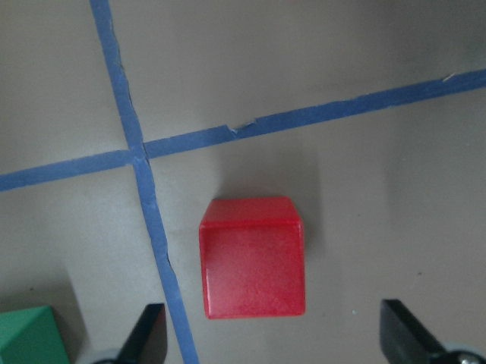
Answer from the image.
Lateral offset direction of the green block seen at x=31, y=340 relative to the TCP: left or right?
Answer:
left
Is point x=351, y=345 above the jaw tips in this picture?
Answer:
nope
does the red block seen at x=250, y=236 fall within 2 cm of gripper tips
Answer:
nope
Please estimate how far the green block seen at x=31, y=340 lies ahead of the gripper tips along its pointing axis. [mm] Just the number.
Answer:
39
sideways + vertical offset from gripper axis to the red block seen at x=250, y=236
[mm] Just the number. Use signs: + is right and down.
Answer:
-9, -31
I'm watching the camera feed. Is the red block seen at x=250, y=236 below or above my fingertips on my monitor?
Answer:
above
